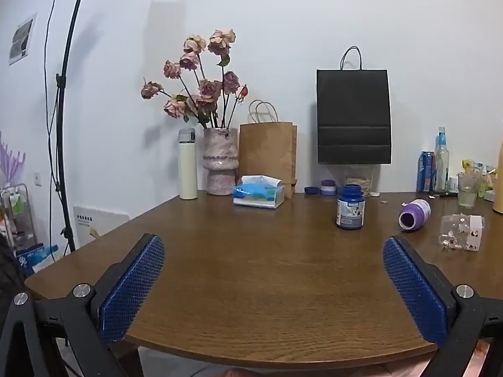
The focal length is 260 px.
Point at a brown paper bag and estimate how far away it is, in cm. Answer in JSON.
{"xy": [266, 144], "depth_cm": 91.8}
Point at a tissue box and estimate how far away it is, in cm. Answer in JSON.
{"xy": [259, 191], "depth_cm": 74.9}
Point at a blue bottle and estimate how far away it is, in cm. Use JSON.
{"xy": [350, 199], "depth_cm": 55.7}
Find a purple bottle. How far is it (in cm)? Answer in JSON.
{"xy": [413, 216], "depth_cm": 49.8}
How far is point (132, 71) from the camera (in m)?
1.009
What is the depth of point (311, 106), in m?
0.958
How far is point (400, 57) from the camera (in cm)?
90.9
